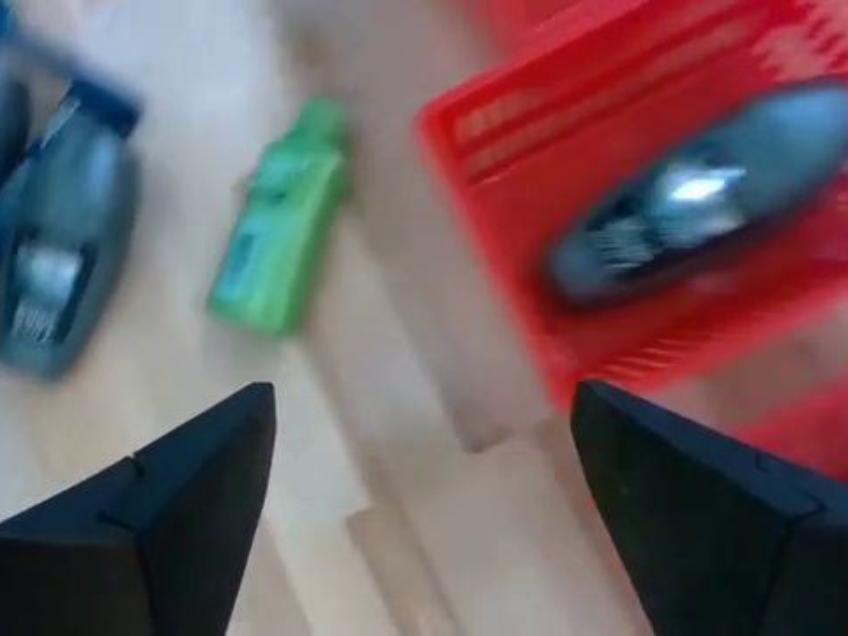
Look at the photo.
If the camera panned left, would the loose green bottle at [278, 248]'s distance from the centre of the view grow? no
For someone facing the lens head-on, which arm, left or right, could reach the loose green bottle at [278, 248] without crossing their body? right
